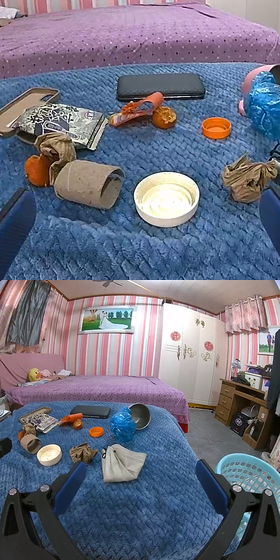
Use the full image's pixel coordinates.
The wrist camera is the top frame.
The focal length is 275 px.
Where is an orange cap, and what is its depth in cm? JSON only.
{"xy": [216, 128], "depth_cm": 37.9}
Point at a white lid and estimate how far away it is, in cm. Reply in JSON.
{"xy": [166, 199], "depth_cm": 25.7}
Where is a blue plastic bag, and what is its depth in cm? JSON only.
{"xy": [270, 107], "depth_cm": 32.9}
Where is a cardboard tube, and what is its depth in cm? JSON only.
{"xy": [87, 184], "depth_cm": 24.0}
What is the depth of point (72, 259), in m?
0.197
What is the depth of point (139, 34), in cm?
113.1
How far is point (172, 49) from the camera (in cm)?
109.4
